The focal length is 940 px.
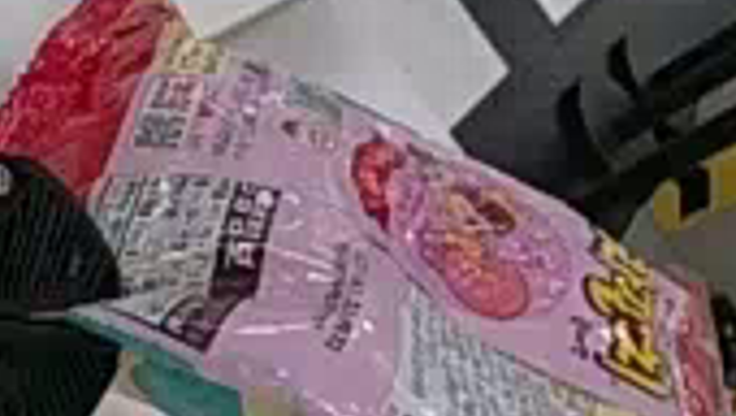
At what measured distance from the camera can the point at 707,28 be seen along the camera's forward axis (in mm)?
3103

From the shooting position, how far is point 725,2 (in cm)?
333.3

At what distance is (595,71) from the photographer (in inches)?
94.13

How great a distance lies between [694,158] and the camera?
135.4 centimetres

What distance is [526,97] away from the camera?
2102 millimetres

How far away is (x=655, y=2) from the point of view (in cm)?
288.0

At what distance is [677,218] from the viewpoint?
7.314 ft

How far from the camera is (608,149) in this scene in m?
2.173
